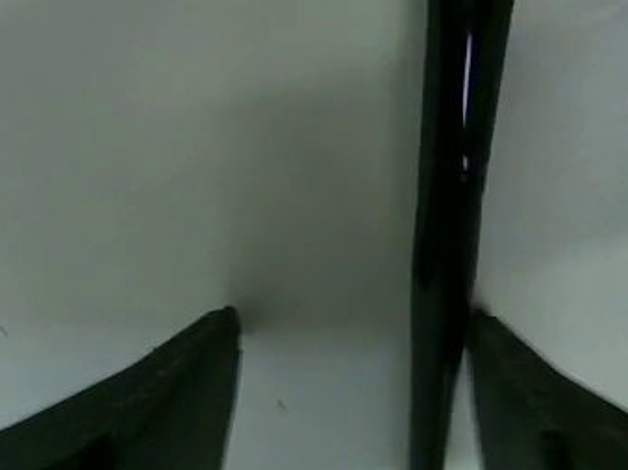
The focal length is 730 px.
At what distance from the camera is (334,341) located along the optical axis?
15.5cm

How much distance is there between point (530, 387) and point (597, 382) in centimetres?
6.3

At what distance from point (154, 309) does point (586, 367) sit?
92 mm

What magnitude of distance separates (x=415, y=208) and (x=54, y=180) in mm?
69

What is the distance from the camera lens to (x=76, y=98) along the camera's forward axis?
0.438 feet

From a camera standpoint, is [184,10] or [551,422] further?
[184,10]

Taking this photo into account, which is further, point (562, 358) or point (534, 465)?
point (562, 358)

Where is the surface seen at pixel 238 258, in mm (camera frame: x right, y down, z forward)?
(-15, 5, 147)

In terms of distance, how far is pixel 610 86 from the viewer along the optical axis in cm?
11.9

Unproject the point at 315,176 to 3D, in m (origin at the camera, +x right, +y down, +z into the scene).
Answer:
(0.001, -0.011, 0.135)

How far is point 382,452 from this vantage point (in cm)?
17.1

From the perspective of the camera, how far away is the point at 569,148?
0.412ft

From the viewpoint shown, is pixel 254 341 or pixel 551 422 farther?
pixel 254 341

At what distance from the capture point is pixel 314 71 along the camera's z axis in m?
0.125

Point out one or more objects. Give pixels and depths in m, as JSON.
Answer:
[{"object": "brush", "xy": [445, 235], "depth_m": 0.130}]

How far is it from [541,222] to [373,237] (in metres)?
0.032

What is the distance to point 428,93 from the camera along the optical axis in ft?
0.393

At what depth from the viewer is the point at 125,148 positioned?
13.7cm
